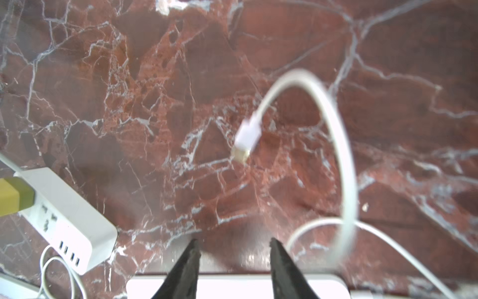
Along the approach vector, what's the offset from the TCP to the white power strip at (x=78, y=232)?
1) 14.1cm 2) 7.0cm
2
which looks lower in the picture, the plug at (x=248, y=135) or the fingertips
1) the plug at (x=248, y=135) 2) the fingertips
2
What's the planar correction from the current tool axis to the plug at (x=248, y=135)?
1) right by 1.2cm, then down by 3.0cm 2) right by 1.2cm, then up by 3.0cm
2
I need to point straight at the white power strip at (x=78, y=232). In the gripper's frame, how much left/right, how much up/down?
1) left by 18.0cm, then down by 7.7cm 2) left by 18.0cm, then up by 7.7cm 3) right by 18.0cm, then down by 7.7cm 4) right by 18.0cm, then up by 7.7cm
1
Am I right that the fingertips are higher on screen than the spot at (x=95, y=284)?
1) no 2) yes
2
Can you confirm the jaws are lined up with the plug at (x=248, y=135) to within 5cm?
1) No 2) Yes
2
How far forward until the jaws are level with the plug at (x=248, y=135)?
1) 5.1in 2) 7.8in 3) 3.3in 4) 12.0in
3
